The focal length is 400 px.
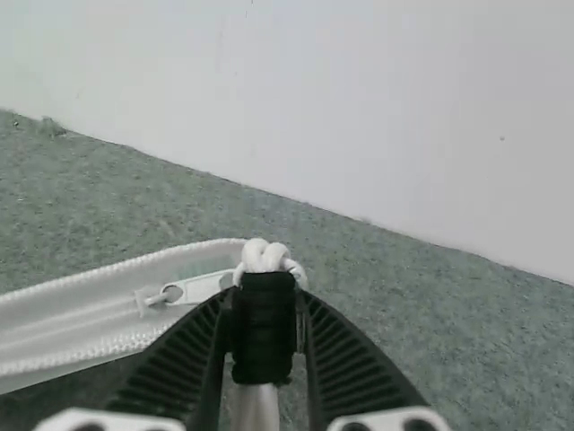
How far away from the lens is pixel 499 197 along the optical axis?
0.417m

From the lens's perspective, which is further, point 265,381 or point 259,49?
point 259,49

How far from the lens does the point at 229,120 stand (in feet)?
1.494

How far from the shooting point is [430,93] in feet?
1.260

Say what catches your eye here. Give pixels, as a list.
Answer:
- metal slider (170, 294)

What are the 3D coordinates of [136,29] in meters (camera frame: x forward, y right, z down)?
(0.427, -0.166, -0.196)

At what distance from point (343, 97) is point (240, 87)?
0.112 m

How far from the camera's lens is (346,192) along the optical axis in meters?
0.464

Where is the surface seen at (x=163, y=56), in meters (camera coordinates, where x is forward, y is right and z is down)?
(0.436, -0.141, -0.172)

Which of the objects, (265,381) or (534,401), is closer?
(265,381)

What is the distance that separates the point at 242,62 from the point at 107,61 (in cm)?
15.9

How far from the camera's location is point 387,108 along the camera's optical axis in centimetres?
40.3

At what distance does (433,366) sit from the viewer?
309 mm

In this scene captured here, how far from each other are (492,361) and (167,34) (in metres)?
0.432

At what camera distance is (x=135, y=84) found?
45.7 centimetres

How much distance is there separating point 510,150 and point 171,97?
0.359 metres

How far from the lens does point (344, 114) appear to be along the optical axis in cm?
42.0

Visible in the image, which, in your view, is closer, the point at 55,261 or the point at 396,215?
the point at 55,261
